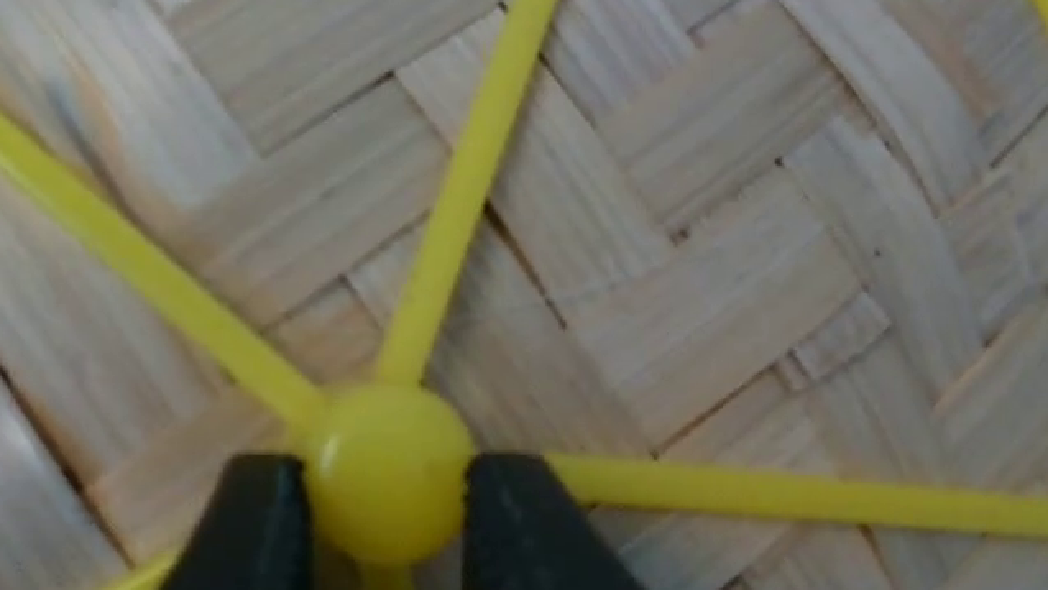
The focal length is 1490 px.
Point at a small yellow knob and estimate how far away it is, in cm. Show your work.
Position in the image: (386, 446)
Edge pixels: (306, 474), (462, 474)
Apparent size = 462 - 306 = 156 px
Actual size: about 1.2 cm
Distance = focal length * actual size / apparent size = 1490 * 1.2 / 156 = 11.5 cm
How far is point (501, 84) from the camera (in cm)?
13.6
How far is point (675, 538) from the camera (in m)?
0.124
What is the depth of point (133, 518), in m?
0.116
